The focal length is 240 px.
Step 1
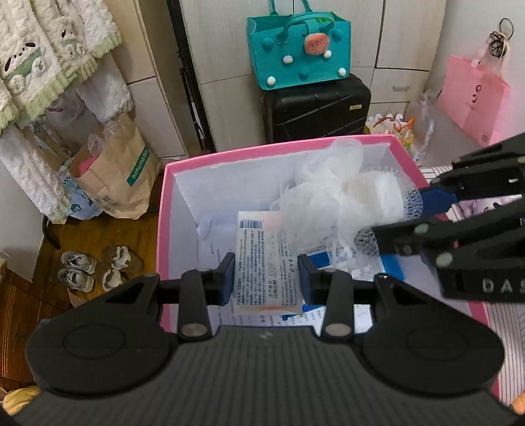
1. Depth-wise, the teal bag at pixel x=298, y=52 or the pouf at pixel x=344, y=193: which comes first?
The pouf
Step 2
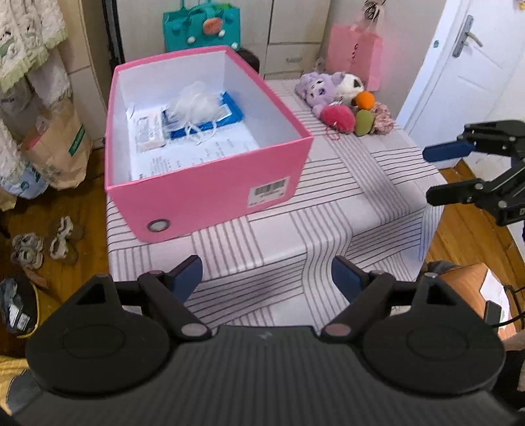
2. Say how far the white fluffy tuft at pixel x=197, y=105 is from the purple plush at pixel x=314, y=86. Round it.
24 cm
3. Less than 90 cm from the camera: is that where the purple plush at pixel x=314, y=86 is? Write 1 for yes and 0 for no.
1
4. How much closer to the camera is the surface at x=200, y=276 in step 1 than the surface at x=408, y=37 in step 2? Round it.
57 cm
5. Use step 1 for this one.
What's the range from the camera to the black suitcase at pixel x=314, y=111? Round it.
70 cm
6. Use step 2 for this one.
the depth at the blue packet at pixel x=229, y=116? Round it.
40 cm
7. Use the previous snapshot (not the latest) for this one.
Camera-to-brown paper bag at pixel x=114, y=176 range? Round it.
75 cm
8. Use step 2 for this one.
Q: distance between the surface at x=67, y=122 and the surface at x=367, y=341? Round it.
119 cm
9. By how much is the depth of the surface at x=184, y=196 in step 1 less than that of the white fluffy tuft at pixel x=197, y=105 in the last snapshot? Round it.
13 cm
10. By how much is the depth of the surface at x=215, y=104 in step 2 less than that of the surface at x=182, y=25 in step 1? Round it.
23 cm
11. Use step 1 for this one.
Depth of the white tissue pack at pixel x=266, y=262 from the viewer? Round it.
15 cm
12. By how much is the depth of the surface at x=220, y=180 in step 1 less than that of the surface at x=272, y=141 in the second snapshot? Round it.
12 cm
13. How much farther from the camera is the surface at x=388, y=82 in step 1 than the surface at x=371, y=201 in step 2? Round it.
55 cm
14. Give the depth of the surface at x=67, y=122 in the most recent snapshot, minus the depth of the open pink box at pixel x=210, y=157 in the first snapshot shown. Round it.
57 cm
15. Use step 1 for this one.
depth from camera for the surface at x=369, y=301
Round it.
9 cm
